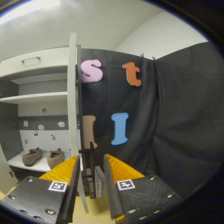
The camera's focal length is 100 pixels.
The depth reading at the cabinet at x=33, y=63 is 32 cm.
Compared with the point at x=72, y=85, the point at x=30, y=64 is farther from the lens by 15 cm.
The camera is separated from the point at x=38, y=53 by 32 cm.
